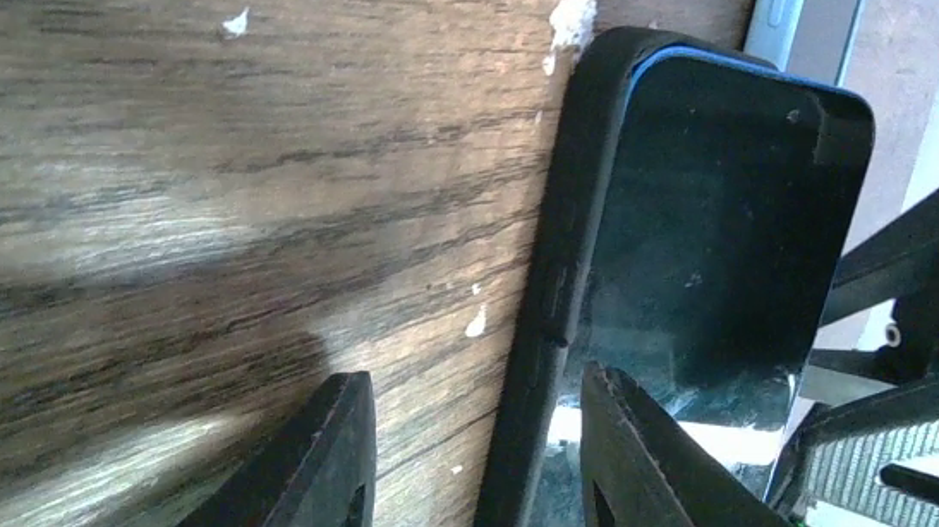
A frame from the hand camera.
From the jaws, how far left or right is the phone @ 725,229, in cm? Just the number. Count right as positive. +5
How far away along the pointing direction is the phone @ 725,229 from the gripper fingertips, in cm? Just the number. 5
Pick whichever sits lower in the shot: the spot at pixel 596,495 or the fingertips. the spot at pixel 596,495
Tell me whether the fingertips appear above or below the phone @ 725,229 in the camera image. below
